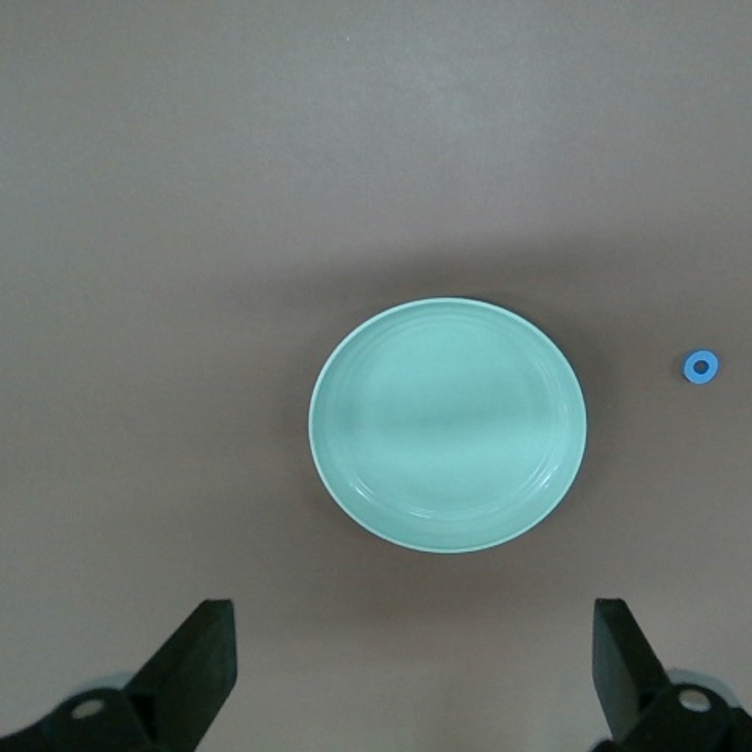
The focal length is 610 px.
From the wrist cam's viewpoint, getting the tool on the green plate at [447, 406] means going up.
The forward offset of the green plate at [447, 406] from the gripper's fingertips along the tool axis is 28.8 centimetres.
